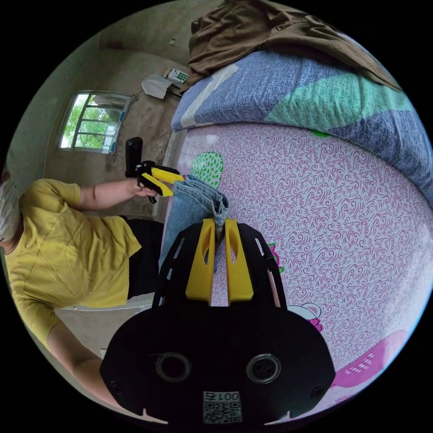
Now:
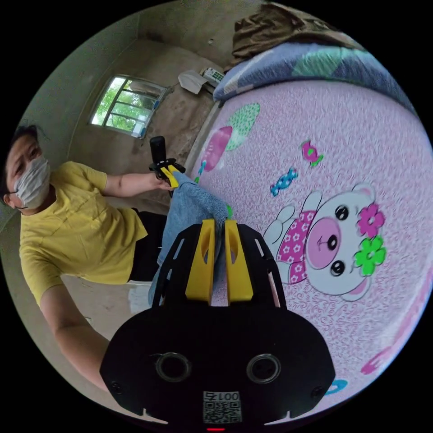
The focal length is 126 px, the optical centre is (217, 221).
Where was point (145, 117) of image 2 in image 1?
[114, 131]
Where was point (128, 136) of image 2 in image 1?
[99, 154]
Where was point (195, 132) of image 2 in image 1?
[165, 138]
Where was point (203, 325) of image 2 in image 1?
on the gripper
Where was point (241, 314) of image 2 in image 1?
on the gripper
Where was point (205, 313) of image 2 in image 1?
on the gripper
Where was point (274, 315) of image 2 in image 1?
on the gripper
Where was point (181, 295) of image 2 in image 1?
on the gripper
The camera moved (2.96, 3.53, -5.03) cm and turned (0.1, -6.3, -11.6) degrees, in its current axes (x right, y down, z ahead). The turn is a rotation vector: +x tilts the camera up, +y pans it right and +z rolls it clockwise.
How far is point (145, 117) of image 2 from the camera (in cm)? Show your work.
Match in image 1: (114, 131)
Lens distortion: too large to triangulate
Depth by eye: about 151.1 cm
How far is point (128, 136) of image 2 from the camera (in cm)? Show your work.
Match in image 1: (99, 154)
Lens distortion: too large to triangulate
Depth by eye: about 154.7 cm
